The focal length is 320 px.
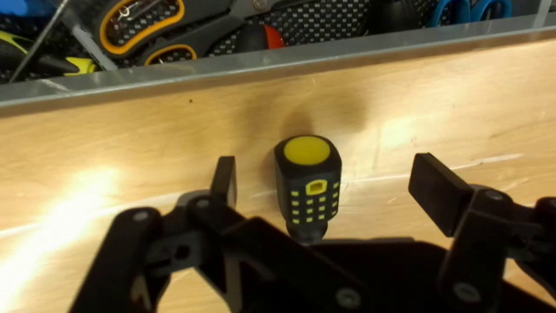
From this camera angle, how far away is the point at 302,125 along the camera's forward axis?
0.627 feet
